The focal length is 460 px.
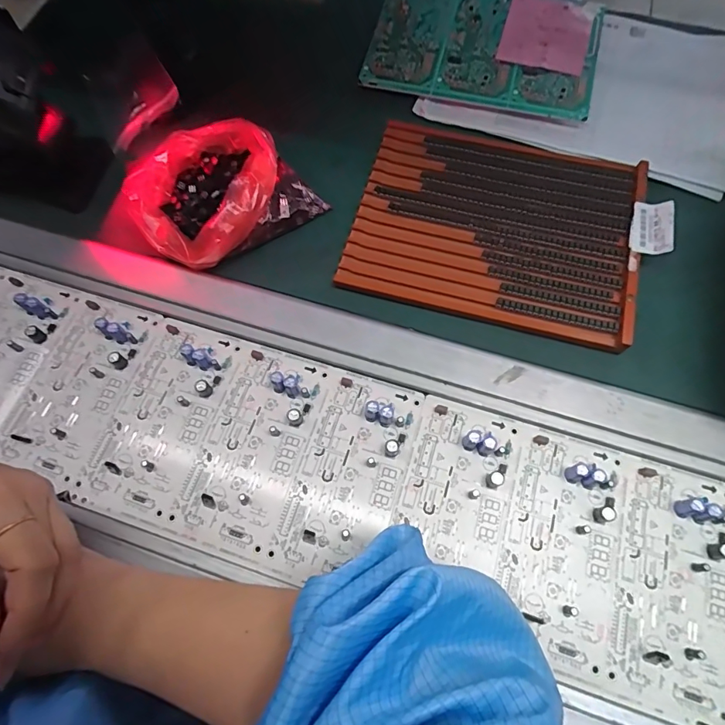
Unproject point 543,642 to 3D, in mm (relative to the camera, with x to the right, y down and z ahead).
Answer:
(116, 179, 292)

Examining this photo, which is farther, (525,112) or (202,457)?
(525,112)

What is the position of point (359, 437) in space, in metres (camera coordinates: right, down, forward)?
(-0.002, 0.057, 0.345)

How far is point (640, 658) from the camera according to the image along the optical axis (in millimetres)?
288

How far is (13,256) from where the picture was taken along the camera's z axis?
0.40 meters

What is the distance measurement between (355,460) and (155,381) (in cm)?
17.0

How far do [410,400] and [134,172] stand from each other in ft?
0.97

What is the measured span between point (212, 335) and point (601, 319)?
312 millimetres

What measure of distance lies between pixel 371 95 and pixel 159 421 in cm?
36.6

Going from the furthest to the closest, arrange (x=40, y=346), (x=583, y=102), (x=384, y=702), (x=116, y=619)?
(x=583, y=102) > (x=40, y=346) > (x=116, y=619) > (x=384, y=702)

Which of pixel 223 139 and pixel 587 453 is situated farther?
pixel 223 139

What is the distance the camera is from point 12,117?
0.34 metres

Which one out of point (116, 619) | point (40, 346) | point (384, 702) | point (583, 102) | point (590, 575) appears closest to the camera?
point (384, 702)

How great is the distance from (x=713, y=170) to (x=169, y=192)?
0.49m

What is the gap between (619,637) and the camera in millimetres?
294

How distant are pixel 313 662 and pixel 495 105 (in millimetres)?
470

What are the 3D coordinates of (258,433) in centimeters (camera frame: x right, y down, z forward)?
(-7.9, 5.4, 34.7)

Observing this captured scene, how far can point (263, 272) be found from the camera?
0.40m

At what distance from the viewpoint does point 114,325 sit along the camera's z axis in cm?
36.6

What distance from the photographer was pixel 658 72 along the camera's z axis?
1.487 feet

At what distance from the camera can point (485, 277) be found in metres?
0.38

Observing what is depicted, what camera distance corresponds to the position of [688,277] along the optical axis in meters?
0.37

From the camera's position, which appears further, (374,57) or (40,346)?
(374,57)
